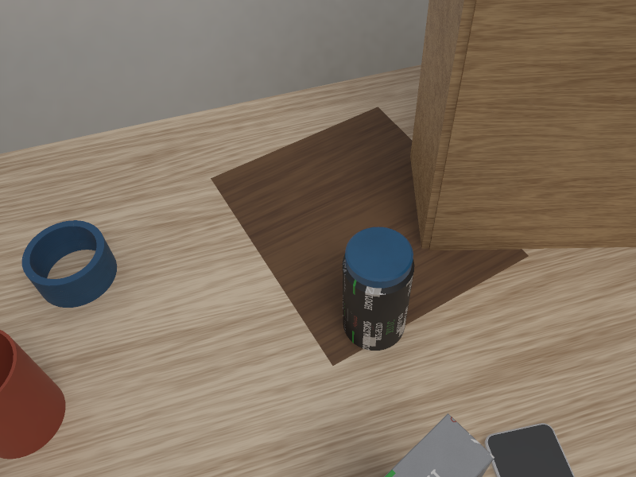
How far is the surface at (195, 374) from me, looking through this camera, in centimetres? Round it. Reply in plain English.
63 centimeters or so.
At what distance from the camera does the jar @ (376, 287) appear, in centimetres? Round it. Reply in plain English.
It's roughly 54 centimeters from the lens.
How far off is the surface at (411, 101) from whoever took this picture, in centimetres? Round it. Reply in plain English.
I'd say 89 centimeters.
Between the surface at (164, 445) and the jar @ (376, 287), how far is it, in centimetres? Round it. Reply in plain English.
They're about 27 centimeters apart.
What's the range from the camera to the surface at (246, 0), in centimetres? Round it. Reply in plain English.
Roughly 104 centimeters.
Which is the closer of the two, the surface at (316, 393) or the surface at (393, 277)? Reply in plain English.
The surface at (393, 277) is the nearer one.
